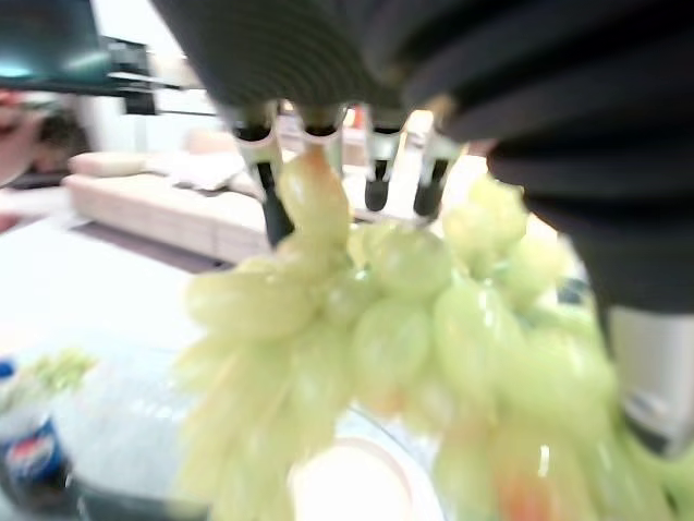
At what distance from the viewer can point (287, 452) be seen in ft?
0.258

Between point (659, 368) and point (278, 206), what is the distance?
130mm

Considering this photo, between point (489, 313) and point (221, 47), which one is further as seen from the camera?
point (489, 313)

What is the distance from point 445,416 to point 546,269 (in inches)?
2.93

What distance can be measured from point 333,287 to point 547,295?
8.1cm

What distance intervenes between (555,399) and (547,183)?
59 mm

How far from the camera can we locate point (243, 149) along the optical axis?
11.8 cm

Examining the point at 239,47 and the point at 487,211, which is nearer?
the point at 239,47

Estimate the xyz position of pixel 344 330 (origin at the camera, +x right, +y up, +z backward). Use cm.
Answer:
(-0.1, -2.2, -10.5)

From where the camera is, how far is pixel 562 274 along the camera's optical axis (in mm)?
126

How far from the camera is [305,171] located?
11.6cm

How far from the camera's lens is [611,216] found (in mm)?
65

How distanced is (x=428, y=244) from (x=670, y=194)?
60 millimetres

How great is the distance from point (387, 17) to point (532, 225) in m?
0.105

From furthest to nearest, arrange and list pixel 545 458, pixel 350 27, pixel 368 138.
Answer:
1. pixel 368 138
2. pixel 545 458
3. pixel 350 27

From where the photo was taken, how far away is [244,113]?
8.9 cm

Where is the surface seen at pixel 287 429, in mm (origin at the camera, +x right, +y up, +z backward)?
(-15, -44, -86)

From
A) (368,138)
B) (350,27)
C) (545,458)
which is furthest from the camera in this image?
(368,138)

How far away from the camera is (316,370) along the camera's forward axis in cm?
9.6

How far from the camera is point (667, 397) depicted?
0.079 m

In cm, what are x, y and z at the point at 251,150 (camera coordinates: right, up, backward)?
(-3.2, 3.7, -11.8)

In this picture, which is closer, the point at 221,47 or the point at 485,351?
the point at 221,47

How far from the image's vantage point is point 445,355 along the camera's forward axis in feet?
0.295
